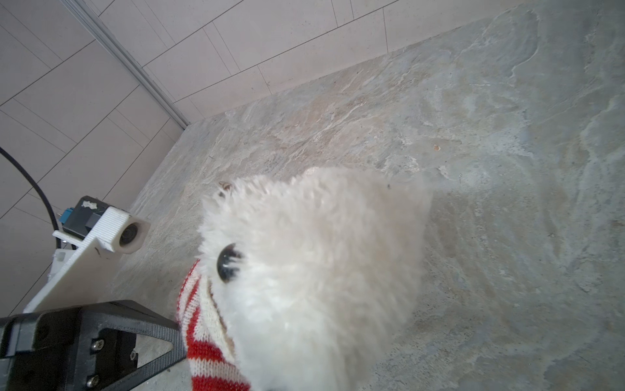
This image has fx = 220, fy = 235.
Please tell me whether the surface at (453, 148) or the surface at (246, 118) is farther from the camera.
The surface at (246, 118).

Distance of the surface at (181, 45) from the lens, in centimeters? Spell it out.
Sixty-two centimetres.

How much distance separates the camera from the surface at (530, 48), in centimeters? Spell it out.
Thirty-two centimetres.

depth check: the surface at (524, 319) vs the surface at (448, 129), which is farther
The surface at (448, 129).

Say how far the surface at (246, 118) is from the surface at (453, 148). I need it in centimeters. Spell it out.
Fifty-two centimetres.

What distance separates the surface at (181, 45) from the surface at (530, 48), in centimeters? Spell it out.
Seventy-seven centimetres.

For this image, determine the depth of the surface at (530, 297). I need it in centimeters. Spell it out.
Eighteen centimetres.

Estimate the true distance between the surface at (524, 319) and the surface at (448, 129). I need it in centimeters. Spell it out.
Twenty-three centimetres.

